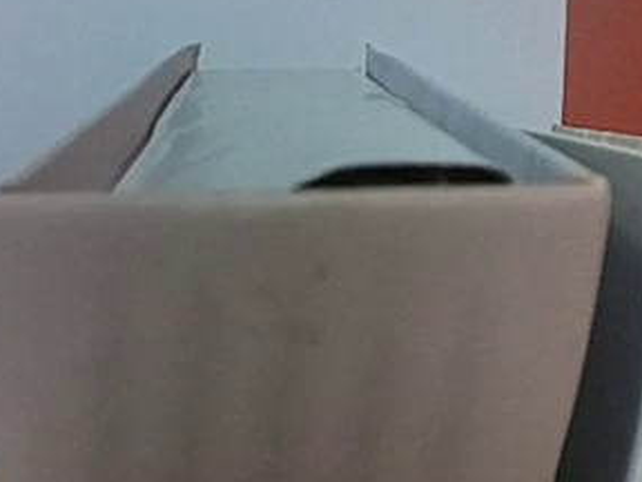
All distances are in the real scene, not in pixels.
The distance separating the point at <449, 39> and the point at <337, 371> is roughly 37.0 cm.
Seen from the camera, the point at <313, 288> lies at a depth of 4.4 cm.
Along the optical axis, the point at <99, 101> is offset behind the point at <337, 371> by 36.5 cm.
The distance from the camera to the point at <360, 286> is 4.4 cm.
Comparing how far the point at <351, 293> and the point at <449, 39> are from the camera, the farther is the point at <449, 39>.
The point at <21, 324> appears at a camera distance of 4.3 cm.
